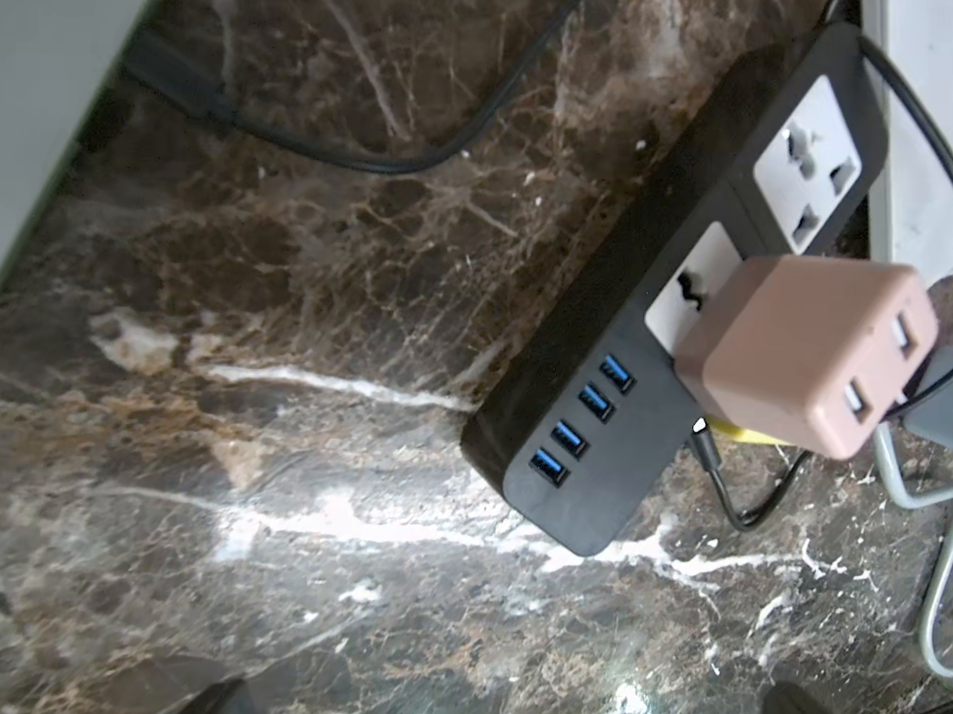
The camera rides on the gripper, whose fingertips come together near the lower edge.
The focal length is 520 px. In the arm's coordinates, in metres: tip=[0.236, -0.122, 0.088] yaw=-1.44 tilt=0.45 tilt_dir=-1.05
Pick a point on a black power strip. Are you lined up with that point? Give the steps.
Black power strip: pixel (582, 423)
Where the gripper would land: (401, 516)
Offset right in the image ≈ 0.046 m
Offset up in the image ≈ 0.032 m
Image right, in the arm's axes = (cos(yaw), sin(yaw)) = (cos(-1.44), sin(-1.44)) = (0.130, -0.991)
Image up, in the arm's axes = (-sin(yaw), cos(yaw)) = (0.991, 0.130)
Move = offset right × image right + offset up × image up = 0.046 × (0.130, -0.991) + 0.032 × (0.991, 0.130) = (0.038, -0.041) m
Goal = tip + move = (0.236, -0.122) + (0.038, -0.041) = (0.274, -0.163) m
Length of the move = √(0.038² + (-0.041)²) = 0.056 m
Lined up (within 0.02 m)? 0.056 ≥ 0.02, so no
